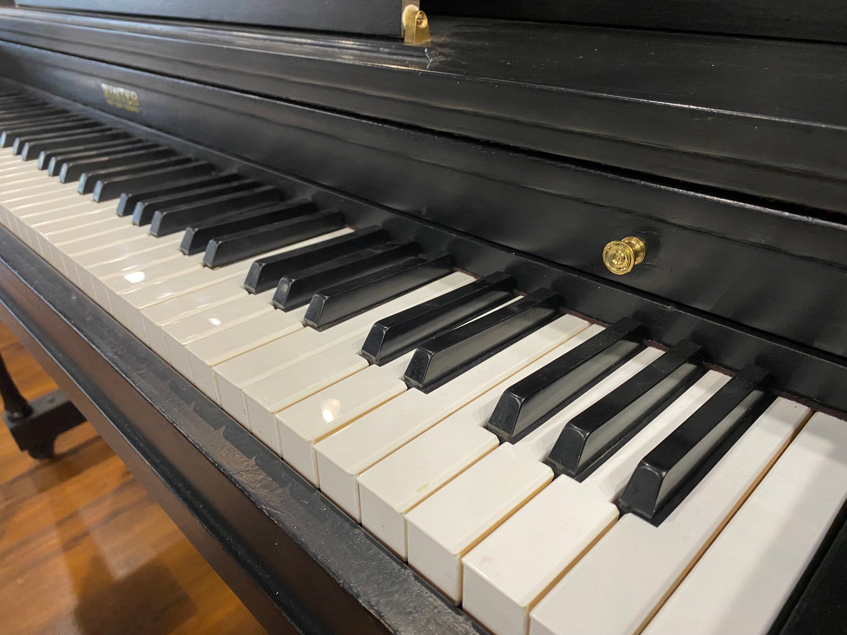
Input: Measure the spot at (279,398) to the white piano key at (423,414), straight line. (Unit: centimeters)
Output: 6.0 centimeters
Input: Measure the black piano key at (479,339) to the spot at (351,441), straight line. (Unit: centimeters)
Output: 8.3 centimeters
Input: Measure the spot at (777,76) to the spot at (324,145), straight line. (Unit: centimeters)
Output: 27.3 centimeters
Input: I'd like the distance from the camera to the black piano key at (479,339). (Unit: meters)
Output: 0.372 meters
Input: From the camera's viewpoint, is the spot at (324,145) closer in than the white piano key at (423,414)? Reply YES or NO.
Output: NO
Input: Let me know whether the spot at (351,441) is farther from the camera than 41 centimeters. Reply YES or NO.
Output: NO
